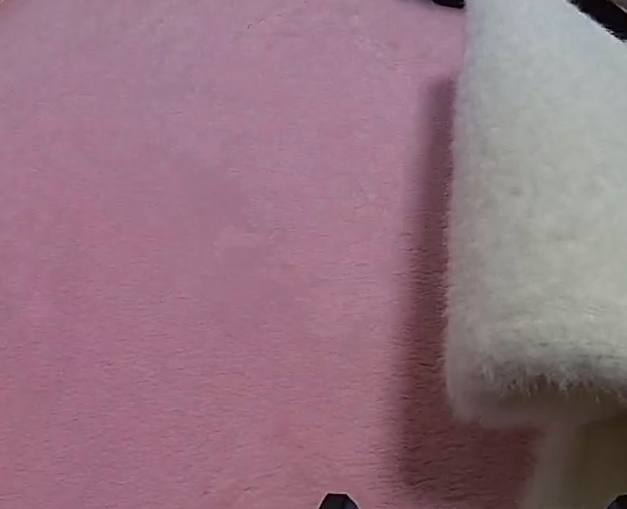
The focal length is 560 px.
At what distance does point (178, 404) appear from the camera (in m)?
0.146

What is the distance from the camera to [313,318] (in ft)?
0.519

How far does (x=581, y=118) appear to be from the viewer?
121 mm

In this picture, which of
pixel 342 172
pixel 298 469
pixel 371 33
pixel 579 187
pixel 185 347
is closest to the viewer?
pixel 579 187

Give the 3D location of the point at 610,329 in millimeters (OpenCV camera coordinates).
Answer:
(48, 11, 80)

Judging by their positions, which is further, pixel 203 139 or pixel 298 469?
pixel 203 139

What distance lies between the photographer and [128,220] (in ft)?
0.651

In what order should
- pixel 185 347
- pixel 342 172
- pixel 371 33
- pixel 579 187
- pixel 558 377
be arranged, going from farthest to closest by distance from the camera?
pixel 371 33, pixel 342 172, pixel 185 347, pixel 579 187, pixel 558 377

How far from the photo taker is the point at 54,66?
304 mm

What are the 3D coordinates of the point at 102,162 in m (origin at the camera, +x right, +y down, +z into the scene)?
(-0.091, -0.042, 0.226)

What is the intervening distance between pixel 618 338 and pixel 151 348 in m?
0.127

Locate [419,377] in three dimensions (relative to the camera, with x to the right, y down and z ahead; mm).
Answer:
(27, 32, 141)

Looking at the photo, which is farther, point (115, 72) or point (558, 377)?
point (115, 72)

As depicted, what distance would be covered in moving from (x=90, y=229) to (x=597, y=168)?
0.560ft

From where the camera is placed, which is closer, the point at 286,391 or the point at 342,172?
the point at 286,391

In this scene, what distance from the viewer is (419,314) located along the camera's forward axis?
154 millimetres

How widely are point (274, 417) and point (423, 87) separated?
15.9cm

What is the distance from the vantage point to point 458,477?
121mm

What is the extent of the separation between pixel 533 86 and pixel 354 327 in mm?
81

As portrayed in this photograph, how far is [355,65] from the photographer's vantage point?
0.251 meters

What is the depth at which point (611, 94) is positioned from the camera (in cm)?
13.5

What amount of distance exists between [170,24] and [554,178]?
10.79 inches

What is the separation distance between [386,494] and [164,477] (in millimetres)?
58
